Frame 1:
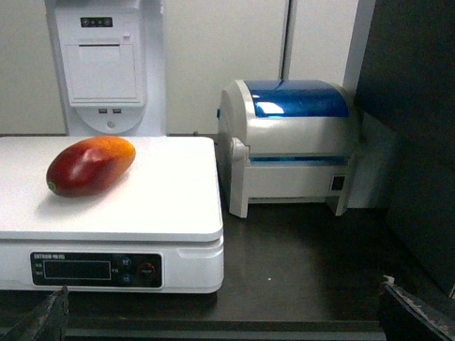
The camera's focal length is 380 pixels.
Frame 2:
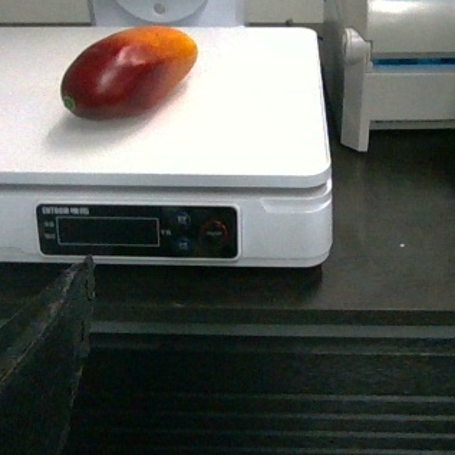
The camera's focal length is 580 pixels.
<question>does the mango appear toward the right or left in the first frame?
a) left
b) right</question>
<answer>a) left</answer>
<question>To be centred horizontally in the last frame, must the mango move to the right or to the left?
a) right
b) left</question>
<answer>a) right</answer>
